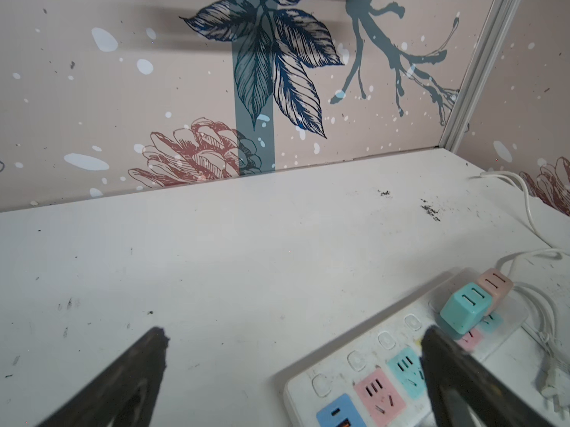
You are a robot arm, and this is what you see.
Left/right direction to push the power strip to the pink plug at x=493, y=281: right.
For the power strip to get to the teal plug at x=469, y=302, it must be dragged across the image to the right.
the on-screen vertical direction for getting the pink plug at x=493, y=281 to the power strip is down
